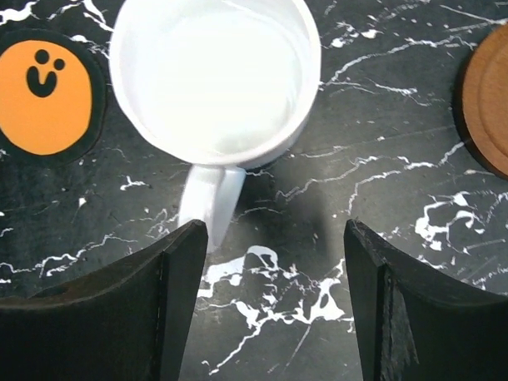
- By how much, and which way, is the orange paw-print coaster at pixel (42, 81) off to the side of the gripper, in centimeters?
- left 15.2 centimeters
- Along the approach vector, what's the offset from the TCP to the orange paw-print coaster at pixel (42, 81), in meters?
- 0.120 meters
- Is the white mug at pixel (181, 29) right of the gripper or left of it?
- left
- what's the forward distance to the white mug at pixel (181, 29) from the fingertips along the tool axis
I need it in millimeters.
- 74 millimeters
